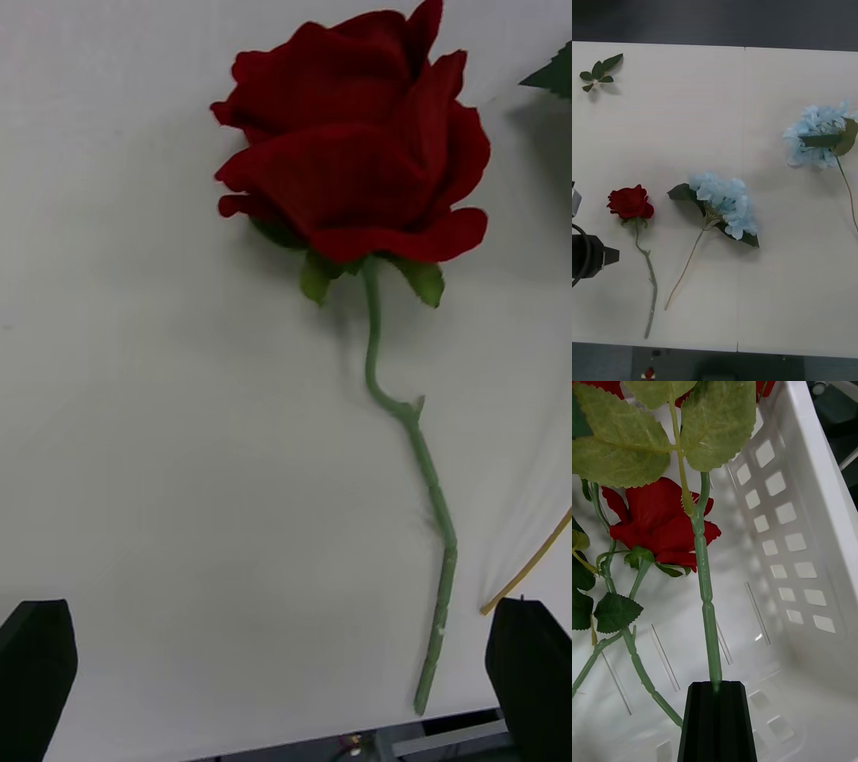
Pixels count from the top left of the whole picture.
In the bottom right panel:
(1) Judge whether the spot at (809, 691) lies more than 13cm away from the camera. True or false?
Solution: true
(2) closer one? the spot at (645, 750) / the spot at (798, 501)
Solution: the spot at (798, 501)
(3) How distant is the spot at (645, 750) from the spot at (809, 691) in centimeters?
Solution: approximately 16.5cm
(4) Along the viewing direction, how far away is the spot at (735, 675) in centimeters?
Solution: approximately 24.6cm
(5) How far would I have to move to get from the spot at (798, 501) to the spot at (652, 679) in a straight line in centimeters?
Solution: approximately 20.7cm
